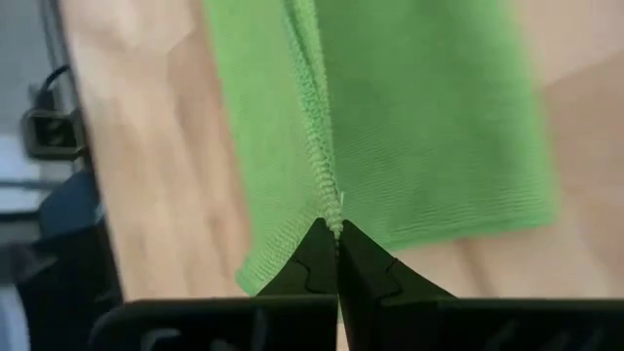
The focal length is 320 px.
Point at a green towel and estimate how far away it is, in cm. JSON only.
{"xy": [386, 122], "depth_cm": 18.3}
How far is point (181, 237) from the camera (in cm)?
28.4
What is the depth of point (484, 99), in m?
0.161
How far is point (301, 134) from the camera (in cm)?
21.1
